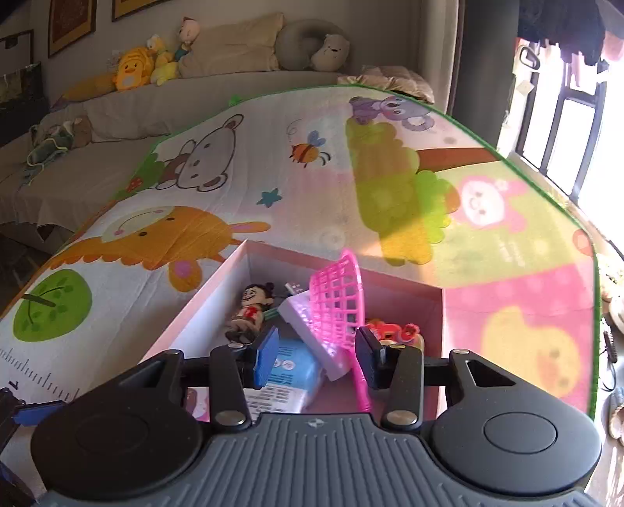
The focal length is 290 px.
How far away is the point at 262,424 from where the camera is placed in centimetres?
5.4

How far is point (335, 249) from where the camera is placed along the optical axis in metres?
0.397

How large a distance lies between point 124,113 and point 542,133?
376.9 cm

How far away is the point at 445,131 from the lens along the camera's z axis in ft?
1.350

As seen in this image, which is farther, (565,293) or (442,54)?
(442,54)

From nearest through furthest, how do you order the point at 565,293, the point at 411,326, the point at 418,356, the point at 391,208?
the point at 418,356
the point at 411,326
the point at 565,293
the point at 391,208

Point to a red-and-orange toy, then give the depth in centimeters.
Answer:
(394,332), 21.5 centimeters

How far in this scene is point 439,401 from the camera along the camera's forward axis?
146 mm

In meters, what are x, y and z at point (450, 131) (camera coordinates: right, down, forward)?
(0.221, -0.217, 0.410)

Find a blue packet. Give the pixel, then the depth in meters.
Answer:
(291, 371), 0.201 meters

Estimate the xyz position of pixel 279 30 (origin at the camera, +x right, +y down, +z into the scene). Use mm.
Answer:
(-162, -1009, 952)

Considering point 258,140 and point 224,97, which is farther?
point 224,97

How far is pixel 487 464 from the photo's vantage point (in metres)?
0.038

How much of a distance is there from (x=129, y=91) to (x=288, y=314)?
62.20 inches

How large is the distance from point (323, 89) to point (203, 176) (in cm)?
33.3

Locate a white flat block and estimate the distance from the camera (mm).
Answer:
(308, 332), 222 mm

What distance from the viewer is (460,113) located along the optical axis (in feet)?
2.630

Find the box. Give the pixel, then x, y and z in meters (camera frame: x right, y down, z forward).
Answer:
(211,296), at (-0.094, 0.030, 0.244)

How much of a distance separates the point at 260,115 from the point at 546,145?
3223 millimetres

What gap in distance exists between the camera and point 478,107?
2.587ft

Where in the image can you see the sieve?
[337, 308]

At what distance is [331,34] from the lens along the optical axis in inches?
37.66
